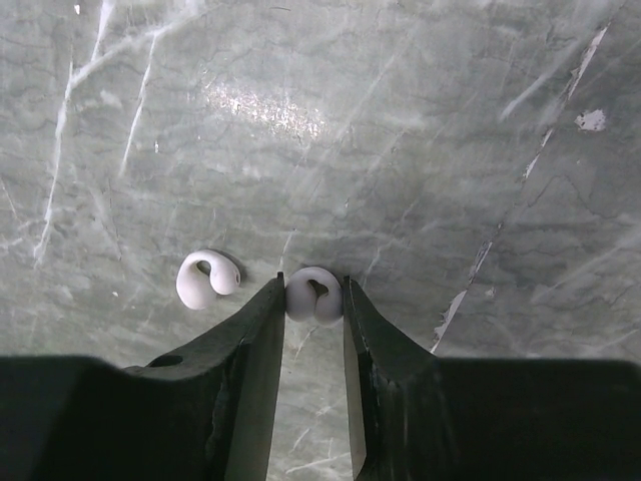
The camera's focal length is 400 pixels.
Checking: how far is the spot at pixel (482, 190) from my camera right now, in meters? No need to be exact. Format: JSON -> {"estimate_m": 0.12}
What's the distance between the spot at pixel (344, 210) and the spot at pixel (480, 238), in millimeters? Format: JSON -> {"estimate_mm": 46}
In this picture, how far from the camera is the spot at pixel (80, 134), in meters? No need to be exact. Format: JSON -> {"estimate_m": 0.16}
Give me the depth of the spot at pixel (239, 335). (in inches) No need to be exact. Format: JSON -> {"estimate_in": 4}
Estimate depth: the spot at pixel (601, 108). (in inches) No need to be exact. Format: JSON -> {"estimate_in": 4}
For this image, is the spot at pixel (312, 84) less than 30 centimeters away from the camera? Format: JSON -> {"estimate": true}
